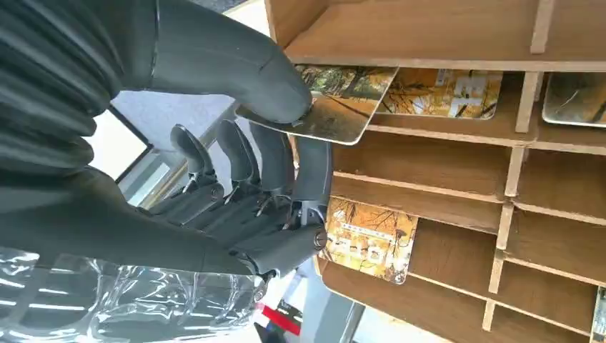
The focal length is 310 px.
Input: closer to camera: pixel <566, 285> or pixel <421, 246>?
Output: Of pixel <566, 285> and pixel <421, 246>, the lower depth value goes to pixel <566, 285>.
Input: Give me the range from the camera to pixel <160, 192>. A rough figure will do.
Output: Pixel <160, 192> lies at roughly 42 in from the camera.
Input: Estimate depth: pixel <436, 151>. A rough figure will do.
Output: In this image, the depth of pixel <436, 151> is roughly 6 in.
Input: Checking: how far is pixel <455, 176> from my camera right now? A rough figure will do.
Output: Pixel <455, 176> appears at a camera distance of 6 in.
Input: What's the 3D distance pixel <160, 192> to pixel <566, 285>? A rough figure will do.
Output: Pixel <160, 192> and pixel <566, 285> are 44 in apart.
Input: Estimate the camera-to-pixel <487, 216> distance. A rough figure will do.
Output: Pixel <487, 216> sits 6 in from the camera.
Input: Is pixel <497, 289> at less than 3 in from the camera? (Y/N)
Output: N
